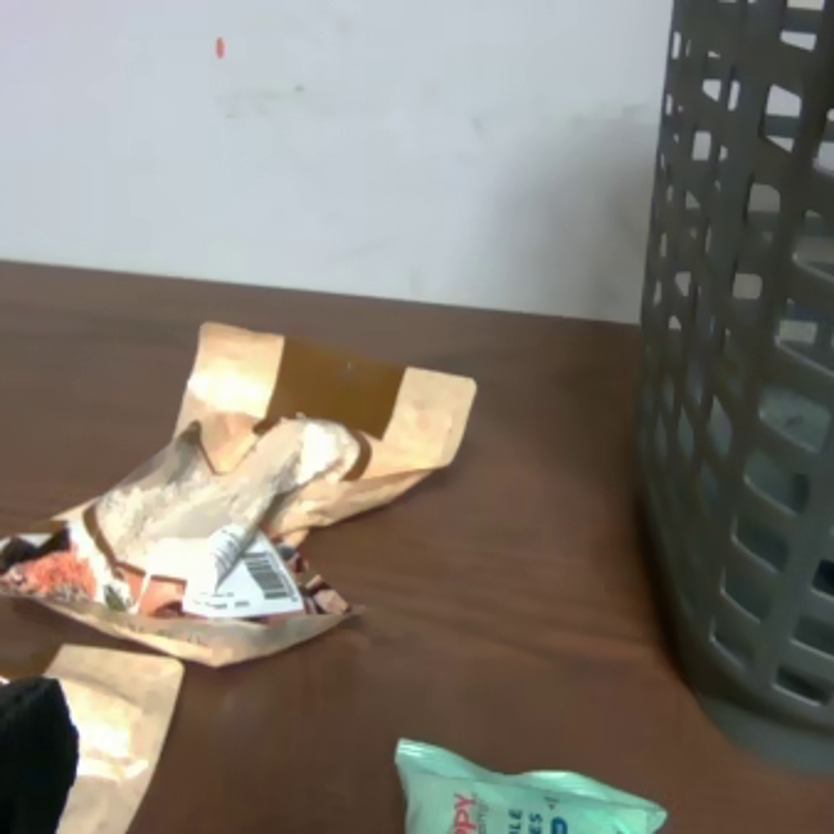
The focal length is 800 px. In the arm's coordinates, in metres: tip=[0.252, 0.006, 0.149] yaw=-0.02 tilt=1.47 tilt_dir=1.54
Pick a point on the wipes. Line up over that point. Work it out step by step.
Wipes: pixel (524, 827)
Spot straight below the gripper: below the image
Error right in the image ≈ 0.033 m
Error up in the image ≈ 0.071 m
Image right, in the arm's axes = (cos(yaw), sin(yaw)) = (cos(-0.02), sin(-0.02)) = (1.000, -0.020)
Image up, in the arm's axes = (-sin(yaw), cos(yaw)) = (0.020, 1.000)
Move = error right × image right + error up × image up = 0.033 × (1.000, -0.020) + 0.071 × (0.020, 1.000) = (0.034, 0.070) m
New position = tip + move = (0.252, 0.006) + (0.034, 0.070) = (0.286, 0.076) m
Distance to move = √(0.034² + 0.070²) = 0.078 m
Lined up before moving (within 0.02 m)? 0.078 ≥ 0.02, so no
